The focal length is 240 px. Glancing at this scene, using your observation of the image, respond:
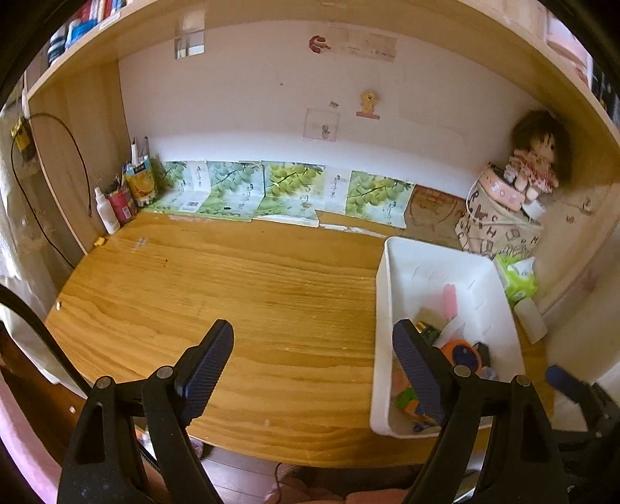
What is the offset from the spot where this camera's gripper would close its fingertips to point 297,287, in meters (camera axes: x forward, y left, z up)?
(0.290, 0.023, -0.016)

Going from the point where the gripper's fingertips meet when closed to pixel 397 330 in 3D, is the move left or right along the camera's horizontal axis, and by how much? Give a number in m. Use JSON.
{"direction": "right", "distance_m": 0.042}

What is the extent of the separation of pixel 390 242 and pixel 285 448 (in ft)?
1.191

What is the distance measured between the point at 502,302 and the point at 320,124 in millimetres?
511

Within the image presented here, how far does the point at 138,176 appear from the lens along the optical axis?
483mm

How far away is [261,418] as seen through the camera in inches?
10.48

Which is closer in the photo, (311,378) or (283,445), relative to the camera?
(283,445)

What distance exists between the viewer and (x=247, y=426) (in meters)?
0.255

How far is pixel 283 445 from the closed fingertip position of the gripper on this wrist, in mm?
240

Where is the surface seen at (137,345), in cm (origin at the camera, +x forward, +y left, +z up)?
(30.5, 29.1, -14.5)

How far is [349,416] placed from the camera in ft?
0.908

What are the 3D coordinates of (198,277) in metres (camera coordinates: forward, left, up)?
(0.415, 0.211, -0.035)

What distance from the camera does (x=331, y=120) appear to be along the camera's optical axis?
1.466 ft

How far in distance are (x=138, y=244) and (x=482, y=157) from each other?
0.847 meters

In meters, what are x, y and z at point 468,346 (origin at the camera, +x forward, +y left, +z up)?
(0.299, -0.250, -0.138)

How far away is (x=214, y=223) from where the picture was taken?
1.706ft

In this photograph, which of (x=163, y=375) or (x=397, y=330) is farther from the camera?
(x=397, y=330)

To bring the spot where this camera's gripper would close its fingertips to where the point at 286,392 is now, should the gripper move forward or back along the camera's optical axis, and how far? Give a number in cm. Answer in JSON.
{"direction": "forward", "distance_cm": 16.6}

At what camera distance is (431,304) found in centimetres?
40.8

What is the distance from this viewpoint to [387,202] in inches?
22.60

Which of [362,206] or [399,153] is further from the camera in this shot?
[362,206]

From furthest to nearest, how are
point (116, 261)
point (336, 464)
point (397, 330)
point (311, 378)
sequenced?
point (116, 261) → point (311, 378) → point (336, 464) → point (397, 330)

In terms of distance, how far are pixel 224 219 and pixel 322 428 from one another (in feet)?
1.548

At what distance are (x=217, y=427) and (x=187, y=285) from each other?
25.8 centimetres

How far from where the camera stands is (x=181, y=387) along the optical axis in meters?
0.063

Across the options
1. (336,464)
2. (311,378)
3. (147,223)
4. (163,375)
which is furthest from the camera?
(147,223)

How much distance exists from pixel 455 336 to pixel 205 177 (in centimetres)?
67.5
